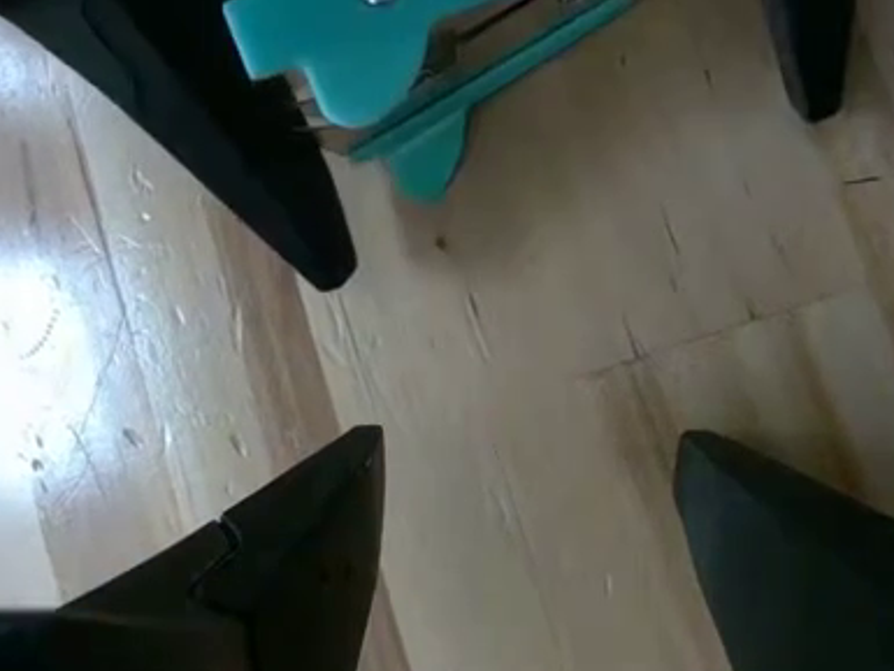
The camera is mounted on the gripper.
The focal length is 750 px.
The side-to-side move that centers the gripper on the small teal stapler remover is 1.8 cm left.
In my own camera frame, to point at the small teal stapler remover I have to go up.
